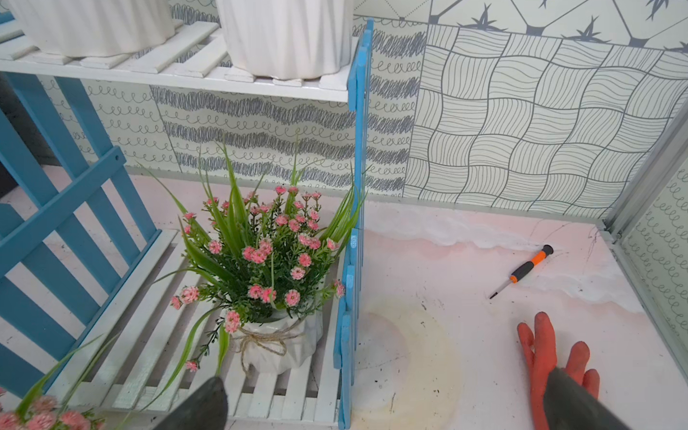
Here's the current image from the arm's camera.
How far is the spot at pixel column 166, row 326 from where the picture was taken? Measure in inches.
Around 15.1 in.
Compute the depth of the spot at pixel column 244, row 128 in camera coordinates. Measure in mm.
Estimated at 552 mm.
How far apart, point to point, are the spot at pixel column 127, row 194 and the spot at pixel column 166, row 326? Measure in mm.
Approximately 160 mm.
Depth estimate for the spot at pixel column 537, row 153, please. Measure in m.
Estimated at 0.496 m.
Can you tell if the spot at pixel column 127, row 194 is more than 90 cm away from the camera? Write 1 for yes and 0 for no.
0
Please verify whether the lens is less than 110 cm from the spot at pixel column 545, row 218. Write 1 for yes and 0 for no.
1
